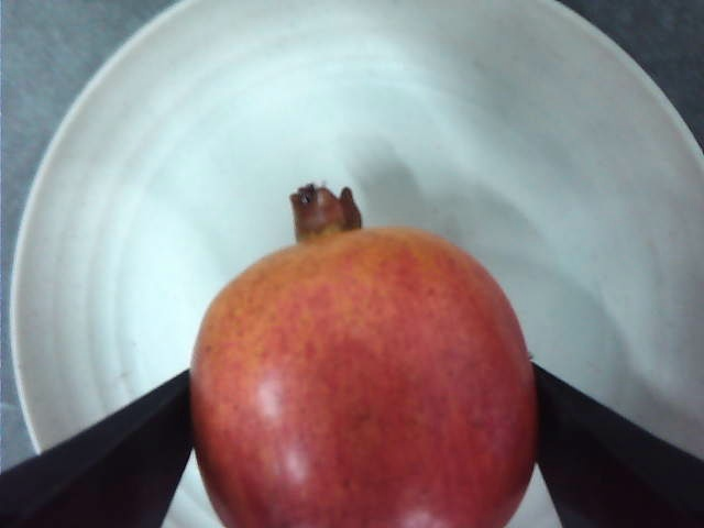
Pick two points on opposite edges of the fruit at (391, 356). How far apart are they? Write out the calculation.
Actual span ≈ 6.6 cm
Opposite edges: (194, 356), (528, 356)
Span in the image = 528 - 194 = 334 px
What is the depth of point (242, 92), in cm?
15.9
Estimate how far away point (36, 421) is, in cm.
15.0
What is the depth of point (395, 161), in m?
0.154
